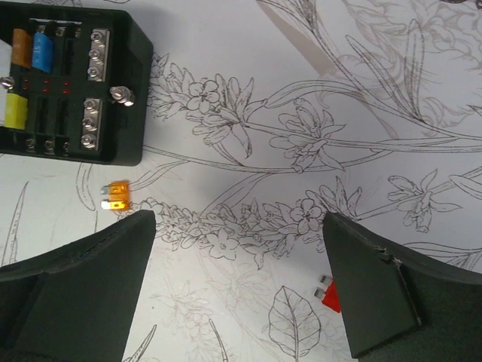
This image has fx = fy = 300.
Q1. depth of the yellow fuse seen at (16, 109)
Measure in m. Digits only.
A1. 0.167

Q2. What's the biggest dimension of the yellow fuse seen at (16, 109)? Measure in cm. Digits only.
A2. 1.9

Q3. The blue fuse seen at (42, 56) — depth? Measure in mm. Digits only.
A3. 164

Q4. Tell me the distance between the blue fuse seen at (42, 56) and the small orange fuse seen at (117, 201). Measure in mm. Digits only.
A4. 94

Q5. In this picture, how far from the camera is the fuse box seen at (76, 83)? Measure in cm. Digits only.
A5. 17.1

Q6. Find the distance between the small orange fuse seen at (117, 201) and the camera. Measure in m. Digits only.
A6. 0.193

